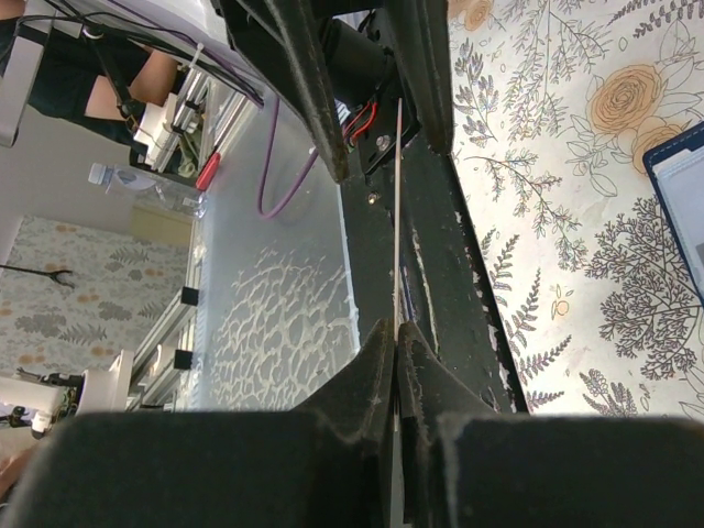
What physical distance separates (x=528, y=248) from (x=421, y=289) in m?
0.09

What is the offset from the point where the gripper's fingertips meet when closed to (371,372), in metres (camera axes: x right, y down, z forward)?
(-0.011, 0.002, -0.053)

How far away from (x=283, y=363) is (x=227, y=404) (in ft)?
0.44

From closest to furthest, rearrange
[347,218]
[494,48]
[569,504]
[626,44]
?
1. [569,504]
2. [626,44]
3. [494,48]
4. [347,218]

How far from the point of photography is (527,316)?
25.7cm

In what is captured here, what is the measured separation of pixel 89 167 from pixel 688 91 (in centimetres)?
258.8

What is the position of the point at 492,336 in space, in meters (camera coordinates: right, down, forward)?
(0.083, 0.042, 0.272)

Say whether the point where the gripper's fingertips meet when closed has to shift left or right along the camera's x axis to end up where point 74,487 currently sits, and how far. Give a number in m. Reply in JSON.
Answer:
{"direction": "left", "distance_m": 0.032}

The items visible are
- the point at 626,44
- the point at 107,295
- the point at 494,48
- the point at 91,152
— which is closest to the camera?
the point at 626,44

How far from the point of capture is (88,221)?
7.592 feet

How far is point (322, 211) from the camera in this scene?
0.49 m

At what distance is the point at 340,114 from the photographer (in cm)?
50.5

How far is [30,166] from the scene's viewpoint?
2.26 metres

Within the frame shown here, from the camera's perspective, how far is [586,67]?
10.52 inches

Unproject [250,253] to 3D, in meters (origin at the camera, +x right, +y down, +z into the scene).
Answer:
(-0.131, -0.014, 0.638)

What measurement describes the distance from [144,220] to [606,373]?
8.205 ft

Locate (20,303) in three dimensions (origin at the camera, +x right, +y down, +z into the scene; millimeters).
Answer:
(-1317, 157, 2028)

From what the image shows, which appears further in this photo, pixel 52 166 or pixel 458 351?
pixel 52 166

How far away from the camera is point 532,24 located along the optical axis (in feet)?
1.03

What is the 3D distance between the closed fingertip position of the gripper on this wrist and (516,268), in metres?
0.15

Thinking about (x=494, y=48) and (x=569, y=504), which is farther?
(x=494, y=48)

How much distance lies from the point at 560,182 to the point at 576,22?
4.24 inches

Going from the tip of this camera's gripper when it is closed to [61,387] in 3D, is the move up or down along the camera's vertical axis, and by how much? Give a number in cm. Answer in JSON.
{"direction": "down", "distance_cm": 20.4}

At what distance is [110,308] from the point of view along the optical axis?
2152mm

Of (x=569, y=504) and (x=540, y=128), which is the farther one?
(x=540, y=128)

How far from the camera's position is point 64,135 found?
2341 mm

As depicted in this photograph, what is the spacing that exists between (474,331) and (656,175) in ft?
0.43
